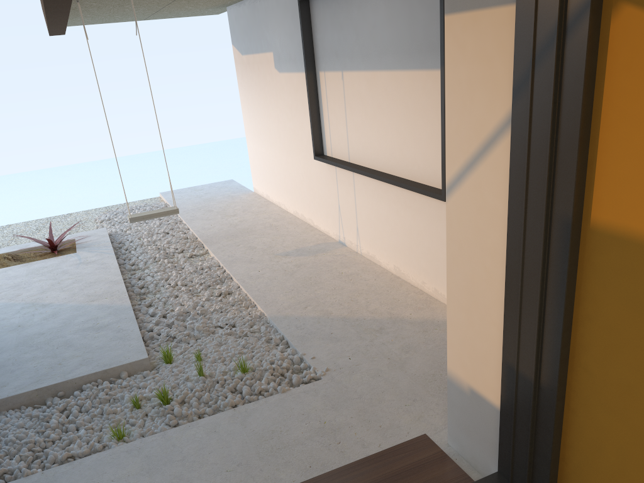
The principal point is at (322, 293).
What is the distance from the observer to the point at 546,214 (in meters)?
1.52

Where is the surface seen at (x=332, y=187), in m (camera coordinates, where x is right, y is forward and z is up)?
(0.09, 4.96, 0.96)

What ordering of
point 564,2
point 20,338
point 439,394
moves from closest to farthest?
point 564,2, point 439,394, point 20,338

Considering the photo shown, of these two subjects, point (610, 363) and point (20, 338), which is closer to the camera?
point (610, 363)

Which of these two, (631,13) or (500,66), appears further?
(500,66)

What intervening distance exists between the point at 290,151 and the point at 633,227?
470 cm

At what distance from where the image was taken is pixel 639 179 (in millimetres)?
1292

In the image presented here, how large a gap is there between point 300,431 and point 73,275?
3.09 meters

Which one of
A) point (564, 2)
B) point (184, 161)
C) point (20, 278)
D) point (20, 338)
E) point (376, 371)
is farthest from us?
point (184, 161)

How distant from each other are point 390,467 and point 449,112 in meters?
1.36

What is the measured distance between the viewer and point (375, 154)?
4051 mm

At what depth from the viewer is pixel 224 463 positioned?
2481mm

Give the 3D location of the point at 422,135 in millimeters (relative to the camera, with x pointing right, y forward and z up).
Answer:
(627, 3447, 984)

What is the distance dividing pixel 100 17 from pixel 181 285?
3511 mm

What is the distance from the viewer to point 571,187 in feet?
4.70

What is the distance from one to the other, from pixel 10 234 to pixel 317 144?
427 cm

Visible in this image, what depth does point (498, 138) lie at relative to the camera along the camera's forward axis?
1687 millimetres

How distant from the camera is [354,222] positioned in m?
4.73

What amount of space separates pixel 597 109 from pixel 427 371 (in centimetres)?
187

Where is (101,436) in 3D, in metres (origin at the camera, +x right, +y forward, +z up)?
(-1.11, 2.80, -0.72)

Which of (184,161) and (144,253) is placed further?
(184,161)

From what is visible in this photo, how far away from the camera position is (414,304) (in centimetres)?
378

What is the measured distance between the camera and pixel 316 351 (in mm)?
3322
